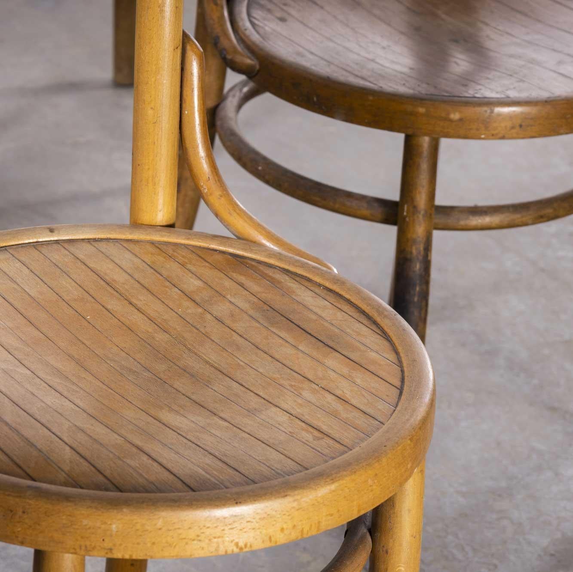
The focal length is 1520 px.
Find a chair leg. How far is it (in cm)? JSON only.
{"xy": [416, 231], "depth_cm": 138.9}
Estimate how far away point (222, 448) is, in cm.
88.2
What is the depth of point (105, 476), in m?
0.85
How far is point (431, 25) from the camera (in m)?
1.45
